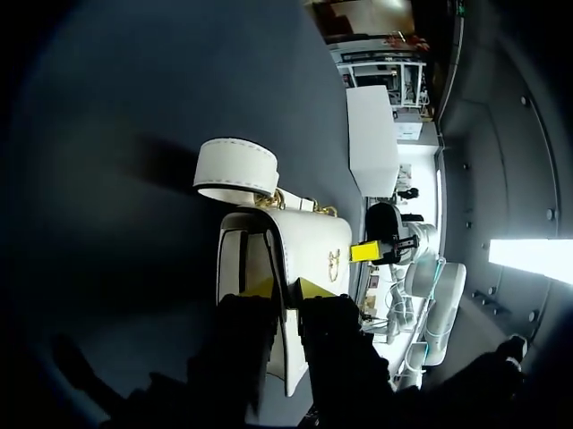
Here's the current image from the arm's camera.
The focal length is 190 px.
Query: What's the camera-distance offset of pixel column 429, row 181 beyond pixel column 192, row 116? Measure in m. Tell me briefly.
Result: 4.43 meters behind.
Query: Find the depth of pixel column 294, row 218. Measure in m. Tell me briefly.
Result: Its depth is about 0.13 meters.
Query: Please report the distance between the lens and pixel column 339, row 57. Measure in m. Tell me briefly.
Result: Roughly 2.45 meters.
Query: If you stretched a string from pixel column 339, row 57 straight to pixel column 429, row 181, how long would it be? Measure in m. Tell me briefly.
Result: It comes to 4.40 meters.
Query: How far off is pixel column 371, row 311 from whoever took this picture? Measure in m. Tell me briefly.
Result: Somewhere near 4.41 meters.
